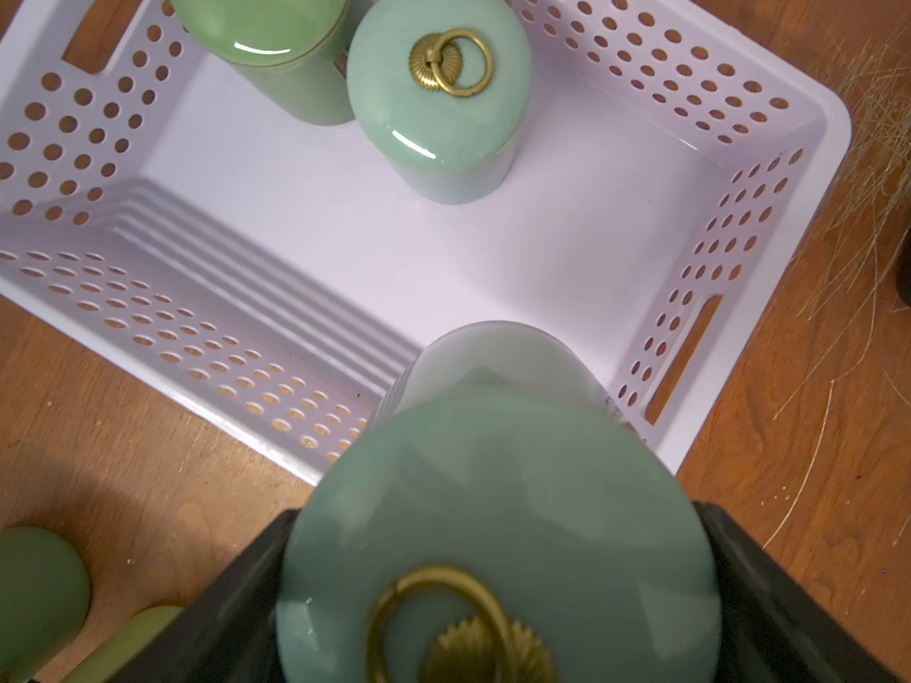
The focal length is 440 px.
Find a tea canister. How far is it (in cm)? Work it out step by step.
Pixel: (440, 73)
Edges: (349, 64), (525, 109)
Size in the image = sqrt((525 - 349)^2 + (109 - 64)^2) = 182 px
Actual size: about 7.5 cm
Distance from the camera = focal length * actual size / size in the image = 440 * 7.5 / 182 = 18.1 cm
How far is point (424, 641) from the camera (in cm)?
6.7
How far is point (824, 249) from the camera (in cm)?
27.6
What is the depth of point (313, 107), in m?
0.24
